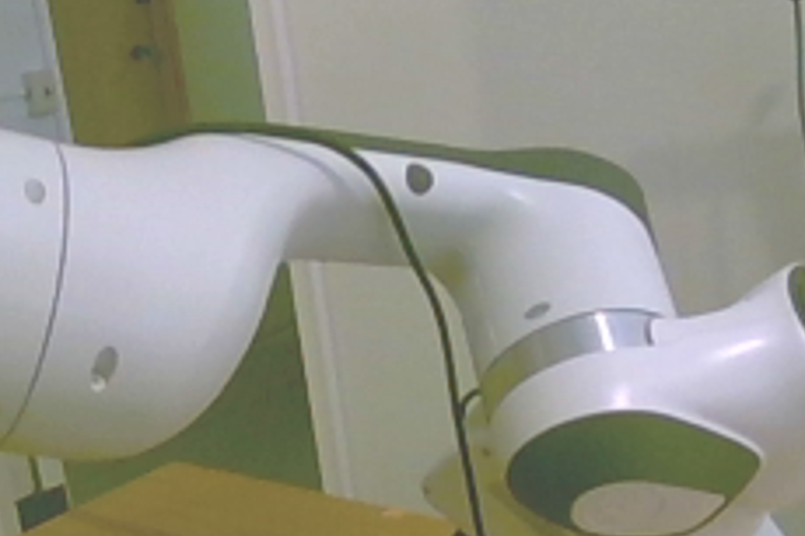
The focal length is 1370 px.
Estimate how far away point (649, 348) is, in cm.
56.5
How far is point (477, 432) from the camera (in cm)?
71.8
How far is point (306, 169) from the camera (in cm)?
53.7
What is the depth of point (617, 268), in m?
0.59
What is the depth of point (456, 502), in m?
0.75
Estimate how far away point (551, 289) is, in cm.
58.4
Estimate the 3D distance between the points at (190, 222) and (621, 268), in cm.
21.3
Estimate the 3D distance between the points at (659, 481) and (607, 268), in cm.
9.5
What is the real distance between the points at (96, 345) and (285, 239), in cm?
10.3
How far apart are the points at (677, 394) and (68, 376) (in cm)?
25.3
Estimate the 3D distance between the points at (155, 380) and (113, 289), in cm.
3.4
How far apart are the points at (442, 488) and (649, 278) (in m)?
0.21
